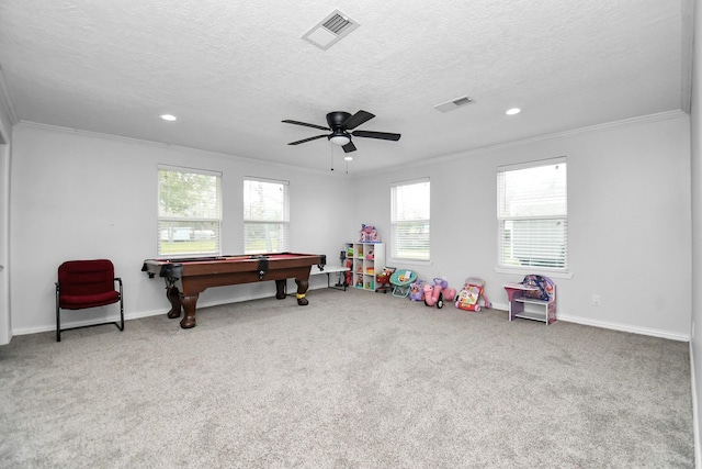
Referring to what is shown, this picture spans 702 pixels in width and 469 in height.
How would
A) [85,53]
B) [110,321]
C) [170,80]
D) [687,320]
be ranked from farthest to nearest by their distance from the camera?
[110,321] > [687,320] > [170,80] > [85,53]

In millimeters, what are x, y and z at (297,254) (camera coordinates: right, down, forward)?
(-973, 361, 5953)

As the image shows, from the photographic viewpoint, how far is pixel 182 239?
16.4 ft

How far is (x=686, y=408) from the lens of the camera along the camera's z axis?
2143mm

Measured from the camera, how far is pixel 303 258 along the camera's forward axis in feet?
16.6

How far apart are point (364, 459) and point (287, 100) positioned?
300 centimetres

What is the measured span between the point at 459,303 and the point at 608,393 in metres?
2.59

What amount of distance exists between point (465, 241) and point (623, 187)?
2.10 m

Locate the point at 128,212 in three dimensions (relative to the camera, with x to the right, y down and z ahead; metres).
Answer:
(-3.06, -0.30, 4.48)

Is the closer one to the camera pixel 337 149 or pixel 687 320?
pixel 687 320

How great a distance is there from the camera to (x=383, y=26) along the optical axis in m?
2.08

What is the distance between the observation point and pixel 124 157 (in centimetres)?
444

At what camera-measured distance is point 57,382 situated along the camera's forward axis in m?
2.55

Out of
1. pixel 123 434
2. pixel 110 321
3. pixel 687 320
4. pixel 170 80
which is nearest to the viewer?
pixel 123 434

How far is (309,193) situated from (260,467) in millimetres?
5307

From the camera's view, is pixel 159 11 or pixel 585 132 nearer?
pixel 159 11

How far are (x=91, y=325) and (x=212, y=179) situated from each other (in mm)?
2571

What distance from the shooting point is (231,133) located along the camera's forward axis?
427cm

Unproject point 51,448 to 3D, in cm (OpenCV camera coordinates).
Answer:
(-164, 117, 177)

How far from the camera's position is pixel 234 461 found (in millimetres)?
1670

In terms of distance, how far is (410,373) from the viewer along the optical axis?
106 inches

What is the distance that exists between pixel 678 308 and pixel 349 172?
5337 mm
